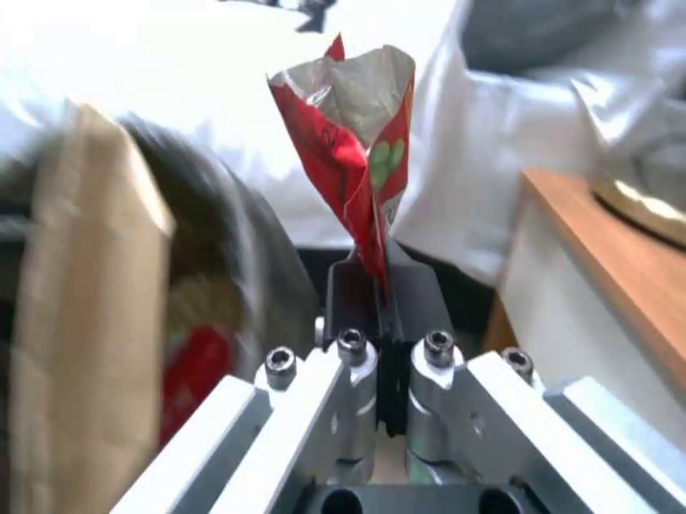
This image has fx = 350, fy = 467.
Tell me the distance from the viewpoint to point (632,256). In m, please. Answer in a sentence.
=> From the viewpoint of this photo, point (632,256) is 0.317 m away.
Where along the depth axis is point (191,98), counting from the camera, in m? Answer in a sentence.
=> In camera coordinates, point (191,98) has a depth of 0.515 m.
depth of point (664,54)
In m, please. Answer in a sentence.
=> Point (664,54) is at a depth of 0.455 m.
